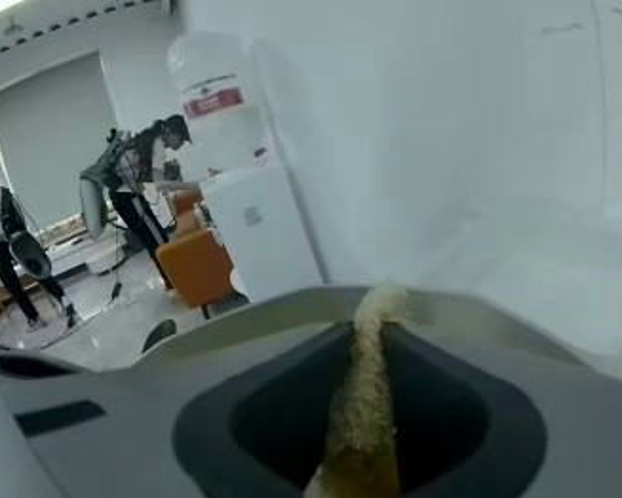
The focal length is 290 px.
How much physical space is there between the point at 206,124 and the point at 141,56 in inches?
116.31

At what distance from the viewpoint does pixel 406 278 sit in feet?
2.037

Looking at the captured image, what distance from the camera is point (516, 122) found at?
9.15 inches

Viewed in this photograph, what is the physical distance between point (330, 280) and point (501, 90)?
998 mm

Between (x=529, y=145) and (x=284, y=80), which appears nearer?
(x=529, y=145)

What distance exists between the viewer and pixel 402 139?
0.415 metres

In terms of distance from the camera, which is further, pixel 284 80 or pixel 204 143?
pixel 204 143

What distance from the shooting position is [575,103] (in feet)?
0.547

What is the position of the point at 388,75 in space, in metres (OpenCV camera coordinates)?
(0.113, -0.262, 0.369)

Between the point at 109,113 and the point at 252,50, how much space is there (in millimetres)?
2917

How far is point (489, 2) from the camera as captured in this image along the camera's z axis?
0.593ft

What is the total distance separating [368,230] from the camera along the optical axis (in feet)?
2.227

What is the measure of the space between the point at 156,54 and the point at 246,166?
2994mm

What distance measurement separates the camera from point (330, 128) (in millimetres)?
618

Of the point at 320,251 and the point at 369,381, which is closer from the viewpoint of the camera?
the point at 369,381

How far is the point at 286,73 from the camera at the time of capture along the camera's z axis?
2.271ft

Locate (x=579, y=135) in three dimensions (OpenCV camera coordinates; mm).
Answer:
(246, -93, 179)

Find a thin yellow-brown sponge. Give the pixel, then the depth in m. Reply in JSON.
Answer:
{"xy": [358, 421], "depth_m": 0.108}
